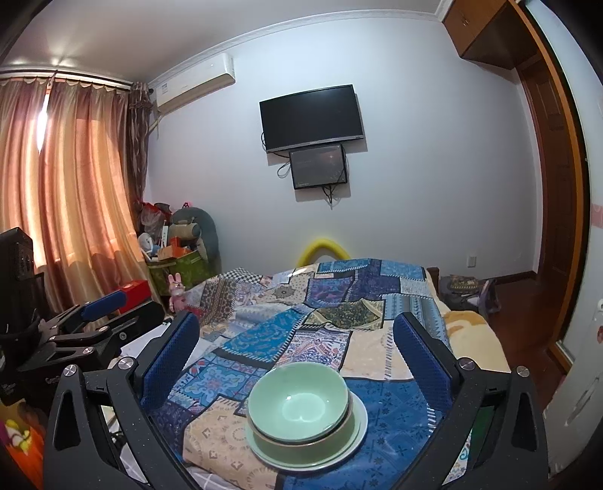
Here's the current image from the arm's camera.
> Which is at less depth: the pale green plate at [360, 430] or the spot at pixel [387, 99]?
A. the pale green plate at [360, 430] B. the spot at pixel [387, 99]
A
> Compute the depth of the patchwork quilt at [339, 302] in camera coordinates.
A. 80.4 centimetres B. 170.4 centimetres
A
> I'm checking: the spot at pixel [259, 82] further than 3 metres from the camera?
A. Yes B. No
B
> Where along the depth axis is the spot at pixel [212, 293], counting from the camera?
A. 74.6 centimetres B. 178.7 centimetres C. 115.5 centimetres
C
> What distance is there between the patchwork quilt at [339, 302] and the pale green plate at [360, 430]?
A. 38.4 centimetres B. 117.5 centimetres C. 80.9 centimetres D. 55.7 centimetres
D
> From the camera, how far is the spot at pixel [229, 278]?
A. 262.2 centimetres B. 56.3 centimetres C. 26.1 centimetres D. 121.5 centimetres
D
